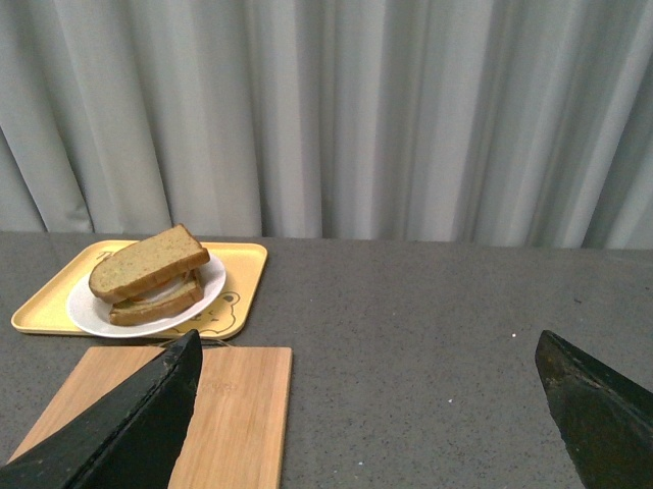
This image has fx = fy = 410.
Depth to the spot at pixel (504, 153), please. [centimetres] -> 68.0 cm
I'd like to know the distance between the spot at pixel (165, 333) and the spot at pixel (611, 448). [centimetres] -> 50.5 cm
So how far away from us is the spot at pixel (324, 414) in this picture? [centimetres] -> 41.0 cm
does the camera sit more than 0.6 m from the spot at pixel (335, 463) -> no
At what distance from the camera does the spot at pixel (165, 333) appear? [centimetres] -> 50.7 cm
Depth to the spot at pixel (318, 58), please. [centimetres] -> 61.5 cm
